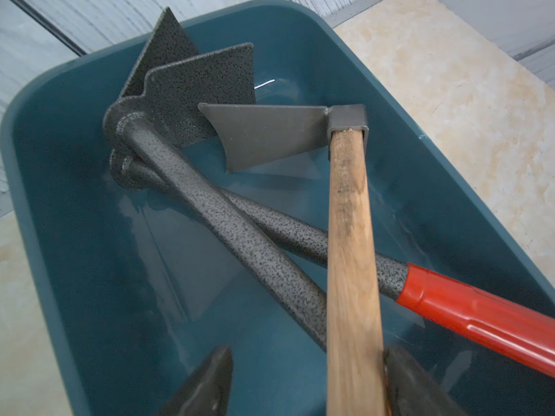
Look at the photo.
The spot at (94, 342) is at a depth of 13.9 cm.
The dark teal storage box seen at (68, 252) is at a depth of 16.0 cm.
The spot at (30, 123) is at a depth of 18.3 cm.
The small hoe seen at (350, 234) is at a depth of 11.4 cm.
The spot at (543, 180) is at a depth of 22.7 cm.
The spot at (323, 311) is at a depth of 11.3 cm.
